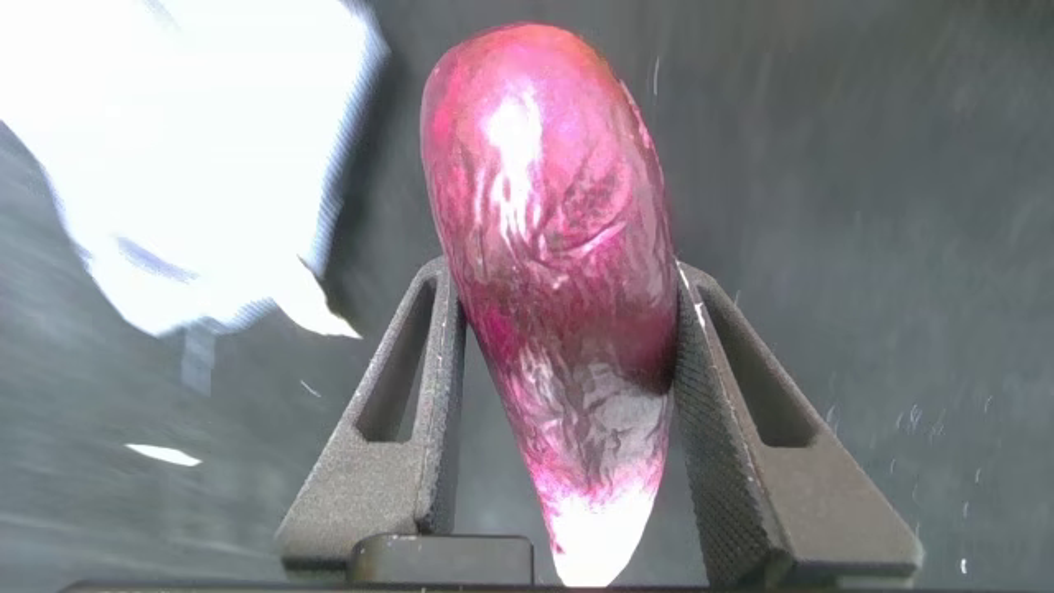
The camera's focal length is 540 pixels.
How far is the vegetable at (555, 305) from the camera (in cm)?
10.5
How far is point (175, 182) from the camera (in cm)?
16.8
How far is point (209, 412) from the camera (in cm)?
22.7
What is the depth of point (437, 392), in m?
0.090
